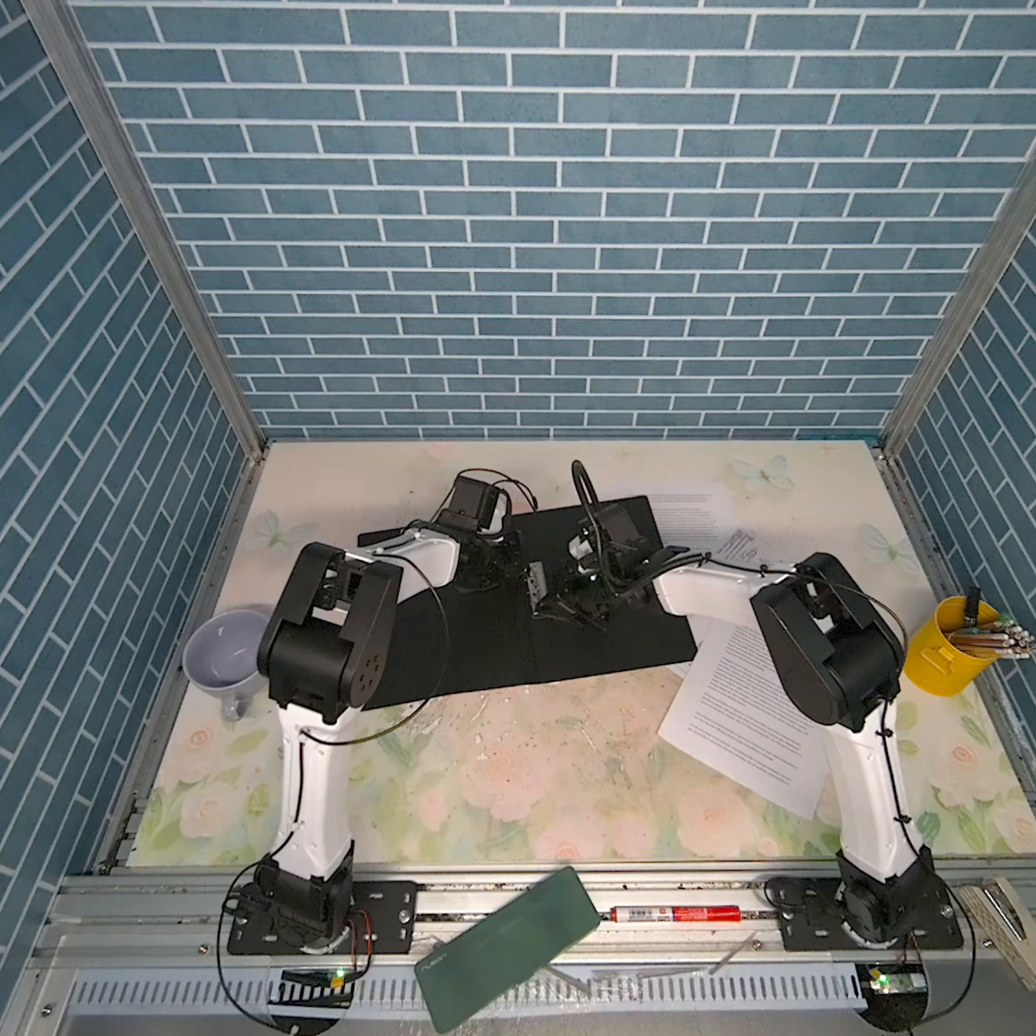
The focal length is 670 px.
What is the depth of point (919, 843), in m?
0.65
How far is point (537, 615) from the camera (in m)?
0.99
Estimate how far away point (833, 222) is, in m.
0.96
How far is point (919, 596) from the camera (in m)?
1.05
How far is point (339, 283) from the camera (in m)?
1.03
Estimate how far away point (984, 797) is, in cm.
84.3
